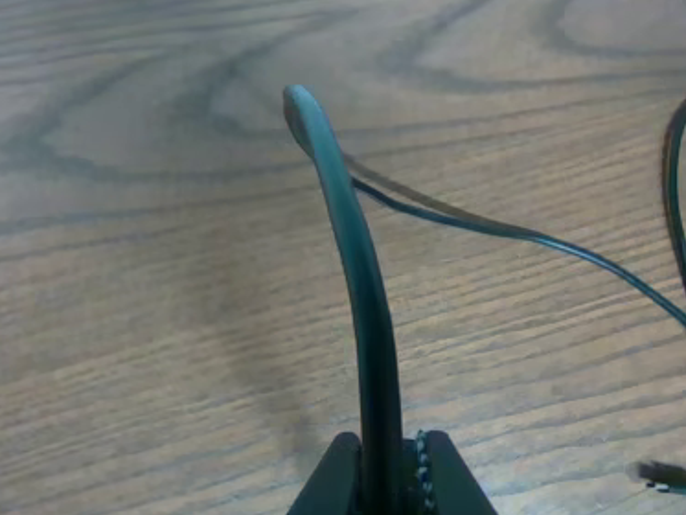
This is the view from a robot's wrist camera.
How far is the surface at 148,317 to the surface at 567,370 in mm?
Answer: That's roughly 206 millimetres.
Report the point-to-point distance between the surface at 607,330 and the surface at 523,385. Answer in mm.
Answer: It's about 54 millimetres.
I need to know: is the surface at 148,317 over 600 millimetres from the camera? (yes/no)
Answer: no
